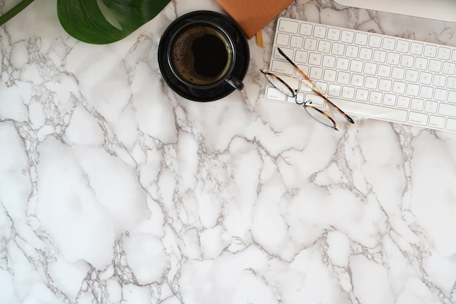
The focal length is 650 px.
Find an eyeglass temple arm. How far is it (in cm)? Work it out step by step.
Pixel: (313, 85)
Endpoints: (277, 48), (354, 122)
Apparent span = √((354 − 277)² + (122 − 48)²) = 107 px
True span ≈ 14.0 cm
Depth = focal length × true span ÷ apparent span = 650 × 14.0 ÷ 107 = 85.0 cm
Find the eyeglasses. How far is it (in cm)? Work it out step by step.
Pixel: (307, 85)
Endpoints: (260, 69), (354, 122)
Apparent span = √((354 − 260)² + (122 − 69)²) = 108 px
True span ≈ 14.2 cm
Depth = focal length × true span ÷ apparent span = 650 × 14.2 ÷ 108 = 85.5 cm
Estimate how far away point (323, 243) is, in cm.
88.0
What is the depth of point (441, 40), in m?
0.861
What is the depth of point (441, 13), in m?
0.848
